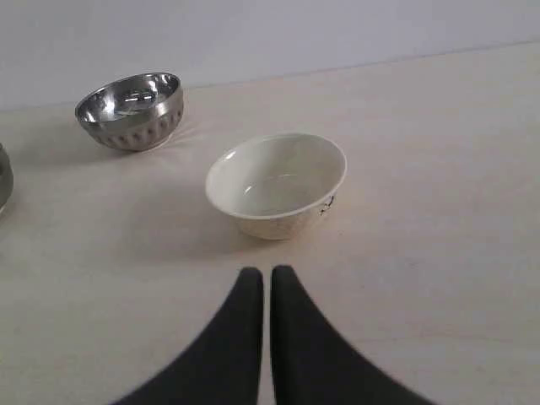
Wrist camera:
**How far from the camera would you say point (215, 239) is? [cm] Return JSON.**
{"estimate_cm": 38.6}

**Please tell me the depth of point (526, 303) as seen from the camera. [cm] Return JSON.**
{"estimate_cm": 28.1}

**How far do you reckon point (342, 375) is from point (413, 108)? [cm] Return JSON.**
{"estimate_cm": 49.2}

